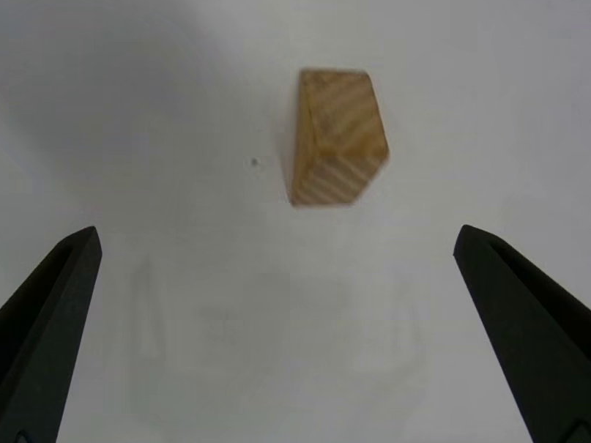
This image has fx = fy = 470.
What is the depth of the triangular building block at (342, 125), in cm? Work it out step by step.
Actual span: about 4.8 cm
Edge pixels: (336, 204), (347, 70)
Apparent span = sqrt((347 - 336)^2 + (204 - 70)^2) = 134 px
Depth = focal length * actual span / apparent span = 470 * 4.8 / 134 = 16.8 cm
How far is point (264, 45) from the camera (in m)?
0.158
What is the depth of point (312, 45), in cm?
16.1
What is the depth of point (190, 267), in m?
0.185
